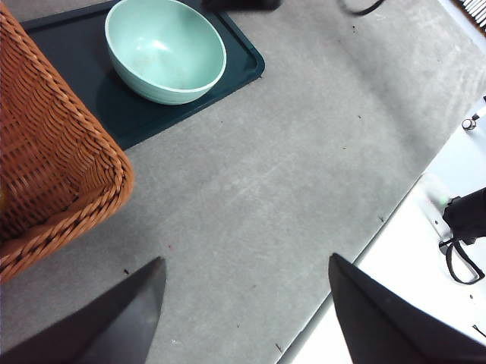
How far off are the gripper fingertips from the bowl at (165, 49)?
It measures 13.8 in.
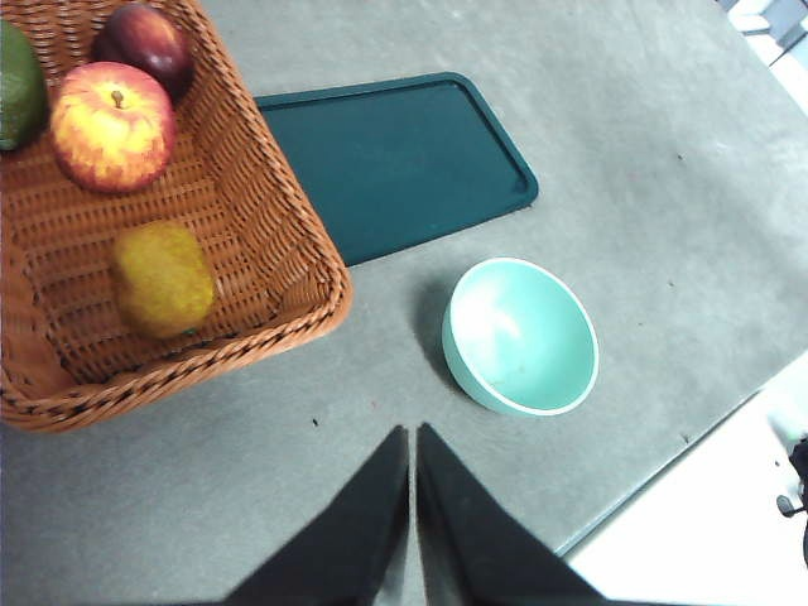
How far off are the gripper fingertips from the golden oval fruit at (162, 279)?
It measures 9.7 in.
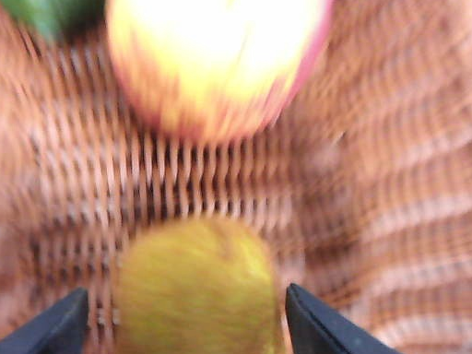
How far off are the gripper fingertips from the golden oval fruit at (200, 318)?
It measures 0.3 in.
